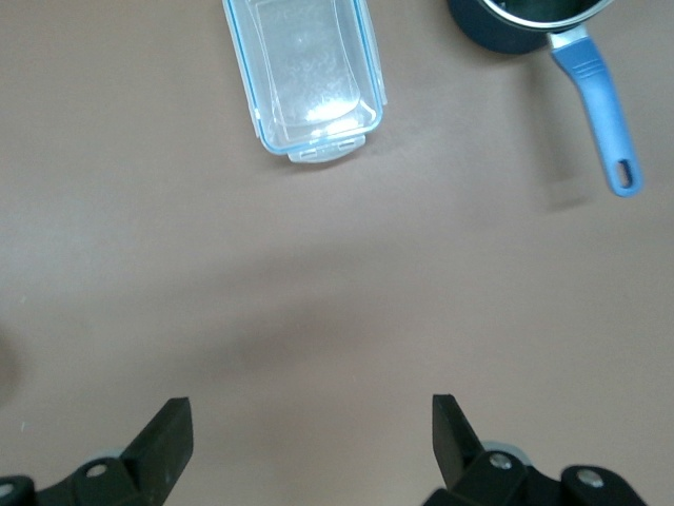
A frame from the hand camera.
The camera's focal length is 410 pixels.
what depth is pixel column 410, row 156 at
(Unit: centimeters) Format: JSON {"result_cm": 49.4}
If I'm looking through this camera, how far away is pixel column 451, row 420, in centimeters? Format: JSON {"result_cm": 12.7}
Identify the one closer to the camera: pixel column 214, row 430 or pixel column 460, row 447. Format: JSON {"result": "pixel column 460, row 447"}
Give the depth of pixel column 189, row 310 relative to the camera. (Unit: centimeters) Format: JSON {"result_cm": 52.6}
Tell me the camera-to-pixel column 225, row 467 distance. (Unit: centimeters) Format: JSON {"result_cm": 55.4}
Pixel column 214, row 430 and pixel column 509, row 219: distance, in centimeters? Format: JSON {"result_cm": 47.3}
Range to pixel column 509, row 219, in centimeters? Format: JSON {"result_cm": 50.0}
